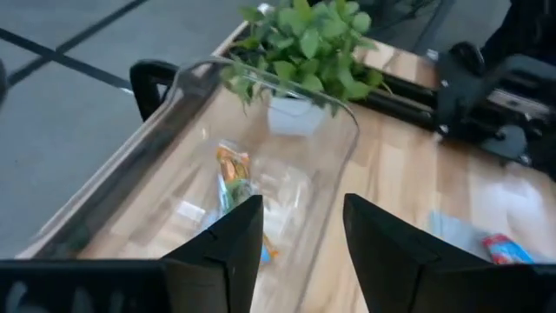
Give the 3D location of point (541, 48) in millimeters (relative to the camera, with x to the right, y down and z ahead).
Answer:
(287, -122, 306)

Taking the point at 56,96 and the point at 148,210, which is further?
the point at 56,96

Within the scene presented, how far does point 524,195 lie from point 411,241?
0.41m

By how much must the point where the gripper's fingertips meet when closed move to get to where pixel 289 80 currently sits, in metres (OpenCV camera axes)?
(-0.001, -0.092, 0.149)

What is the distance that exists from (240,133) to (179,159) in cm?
8.0

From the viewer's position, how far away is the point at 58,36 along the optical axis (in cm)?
173.8

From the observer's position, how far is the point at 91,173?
1221mm

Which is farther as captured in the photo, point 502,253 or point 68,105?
point 68,105

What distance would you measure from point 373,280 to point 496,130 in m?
0.40

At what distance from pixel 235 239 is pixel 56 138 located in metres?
1.62

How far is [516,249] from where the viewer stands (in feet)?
0.94

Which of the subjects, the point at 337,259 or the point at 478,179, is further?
the point at 478,179

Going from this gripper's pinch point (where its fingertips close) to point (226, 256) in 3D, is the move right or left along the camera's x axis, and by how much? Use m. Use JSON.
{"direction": "left", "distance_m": 0.022}

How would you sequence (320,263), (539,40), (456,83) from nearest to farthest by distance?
(320,263), (539,40), (456,83)

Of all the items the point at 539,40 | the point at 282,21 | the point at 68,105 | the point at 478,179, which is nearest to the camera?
the point at 282,21

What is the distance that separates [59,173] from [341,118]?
1.32 m

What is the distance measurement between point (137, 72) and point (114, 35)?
1.87 metres

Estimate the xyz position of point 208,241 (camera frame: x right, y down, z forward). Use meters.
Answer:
(-0.017, 0.020, 0.068)

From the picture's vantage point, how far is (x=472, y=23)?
7.286 feet

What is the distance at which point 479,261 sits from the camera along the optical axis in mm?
60

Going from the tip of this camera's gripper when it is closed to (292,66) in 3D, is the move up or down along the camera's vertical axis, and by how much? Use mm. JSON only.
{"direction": "up", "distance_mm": 102}

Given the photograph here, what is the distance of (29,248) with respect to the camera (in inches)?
8.79

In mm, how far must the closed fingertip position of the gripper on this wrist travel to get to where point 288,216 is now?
190

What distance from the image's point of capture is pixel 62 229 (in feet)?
0.78

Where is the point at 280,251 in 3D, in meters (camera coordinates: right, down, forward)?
(0.000, 0.089, 0.271)

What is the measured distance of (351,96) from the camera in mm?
268

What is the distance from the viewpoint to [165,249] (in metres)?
0.26
